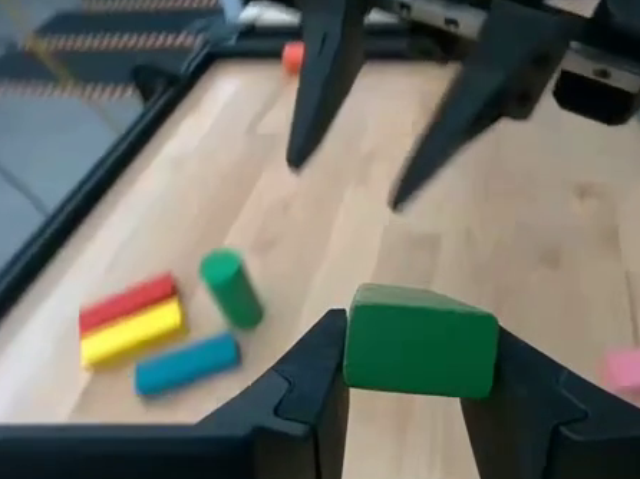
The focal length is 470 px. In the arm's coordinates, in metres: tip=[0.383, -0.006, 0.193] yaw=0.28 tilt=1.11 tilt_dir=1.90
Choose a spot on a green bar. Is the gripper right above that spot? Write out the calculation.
Green bar: at (422, 340)
Going straight down, the gripper lands: below the picture
Gap right in the picture ≈ 0.004 m
Gap up in the picture ≈ -0.020 m (measured parallel to the ground, though from here the point appears above the landing spot)
Picture right, in the arm's axes = (cos(yaw), sin(yaw)) = (cos(0.28), sin(0.28)) = (0.961, 0.276)
Picture up, in the arm's axes = (-sin(yaw), cos(yaw)) = (-0.276, 0.961)
Move = gap right × picture right + gap up × picture up = 0.004 × (0.961, 0.276) + (-0.020) × (-0.276, 0.961) = (0.009, -0.018) m
New position = tip + move = (0.383, -0.006) + (0.009, -0.018) = (0.392, -0.024) m
Distance to move = √(0.009² + (-0.018)²) = 0.02012 m
Lined up (within 0.02 m)? 0.02012 ≥ 0.02, so no
